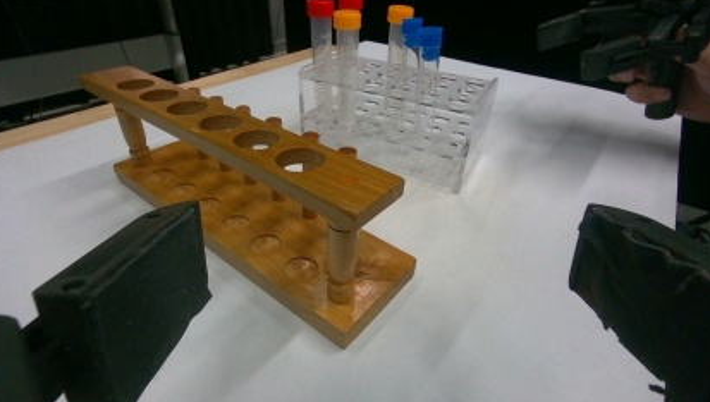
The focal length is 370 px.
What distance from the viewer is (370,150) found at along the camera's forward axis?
0.333 m

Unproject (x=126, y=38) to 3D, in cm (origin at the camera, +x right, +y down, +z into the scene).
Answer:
(-115.6, -82.2, 186.7)

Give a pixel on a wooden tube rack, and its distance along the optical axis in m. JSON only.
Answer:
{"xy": [248, 196], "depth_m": 0.264}

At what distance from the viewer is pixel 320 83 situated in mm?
317

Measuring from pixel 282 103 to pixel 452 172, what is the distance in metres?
0.238

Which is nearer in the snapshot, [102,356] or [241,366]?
[102,356]

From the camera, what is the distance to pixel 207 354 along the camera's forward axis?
0.183m

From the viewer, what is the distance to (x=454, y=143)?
288mm

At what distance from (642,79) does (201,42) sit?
2433 mm

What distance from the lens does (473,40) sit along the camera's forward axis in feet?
3.556

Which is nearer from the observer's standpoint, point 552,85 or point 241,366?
point 241,366

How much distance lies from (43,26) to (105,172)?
183.5cm

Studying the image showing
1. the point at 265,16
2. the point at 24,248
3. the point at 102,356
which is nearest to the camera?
the point at 102,356

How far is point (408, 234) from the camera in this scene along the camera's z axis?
0.262 metres

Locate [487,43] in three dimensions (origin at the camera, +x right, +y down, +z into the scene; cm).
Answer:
(37.4, -44.4, 105.3)

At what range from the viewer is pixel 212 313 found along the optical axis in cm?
20.2

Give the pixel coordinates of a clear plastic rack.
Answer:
(410, 115)

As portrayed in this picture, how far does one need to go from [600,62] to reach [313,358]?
0.302 m

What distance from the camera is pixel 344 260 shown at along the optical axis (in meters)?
0.171
